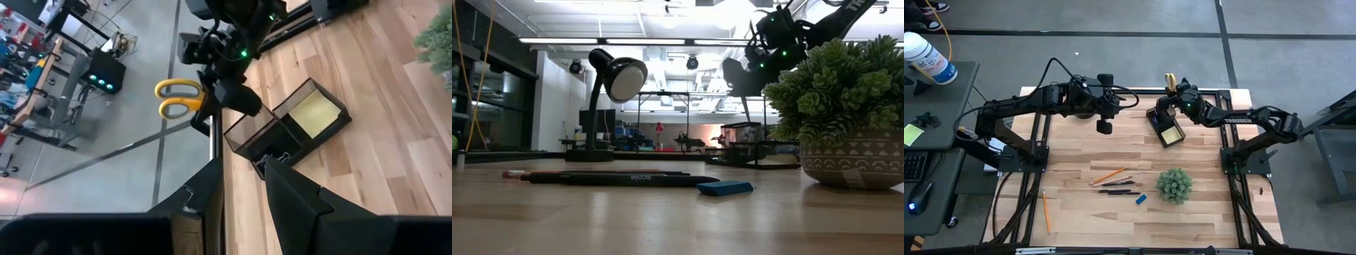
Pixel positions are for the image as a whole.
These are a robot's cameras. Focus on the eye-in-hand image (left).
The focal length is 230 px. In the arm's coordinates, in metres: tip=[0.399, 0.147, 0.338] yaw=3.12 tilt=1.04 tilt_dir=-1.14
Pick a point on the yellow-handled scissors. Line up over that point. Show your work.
Yellow-handled scissors: at (178, 98)
Spot straight below the gripper: (371, 233)
Offset right in the picture: about -0.191 m
Offset up in the picture: about 0.201 m
Picture right, in the arm's axes = (cos(yaw), sin(yaw)) = (cos(3.12), sin(3.12)) = (-1.000, 0.022)
Picture up, in the arm's axes = (-sin(yaw), cos(yaw)) = (-0.022, -1.000)
Move = offset right * picture right + offset up * picture up = -0.191 * (-1.000, 0.022) + 0.201 * (-0.022, -1.000) = (0.187, -0.205) m
New position = tip + move = (0.399, 0.147) + (0.187, -0.205) = (0.586, -0.058) m
Distance to move = sqrt(0.187^2 + (-0.205)^2) = 0.277 m
Lined up to begin with (within 0.02 m)? 0.277 >= 0.02, so no
